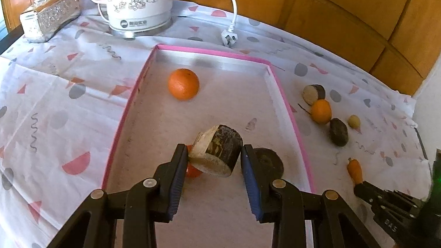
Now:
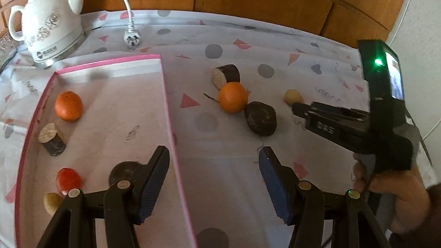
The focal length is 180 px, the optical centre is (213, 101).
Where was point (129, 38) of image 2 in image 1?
[227, 37]
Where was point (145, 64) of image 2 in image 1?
[252, 65]
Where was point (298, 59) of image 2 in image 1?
[357, 91]
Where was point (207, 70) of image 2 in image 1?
[297, 84]
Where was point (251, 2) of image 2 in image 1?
[324, 32]
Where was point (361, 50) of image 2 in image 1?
moved
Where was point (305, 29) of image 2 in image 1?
[358, 65]
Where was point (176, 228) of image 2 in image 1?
hidden
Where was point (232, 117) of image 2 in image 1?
[319, 127]
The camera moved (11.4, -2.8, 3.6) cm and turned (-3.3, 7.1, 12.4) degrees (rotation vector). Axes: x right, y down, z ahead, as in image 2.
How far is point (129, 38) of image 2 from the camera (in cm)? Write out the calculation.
In image 1: (227, 37)
Lens distortion: too large to triangulate
Estimated depth: about 30.0 cm
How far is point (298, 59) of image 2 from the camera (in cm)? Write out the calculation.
In image 1: (357, 91)
Lens distortion: too large to triangulate
Estimated depth: about 33.1 cm
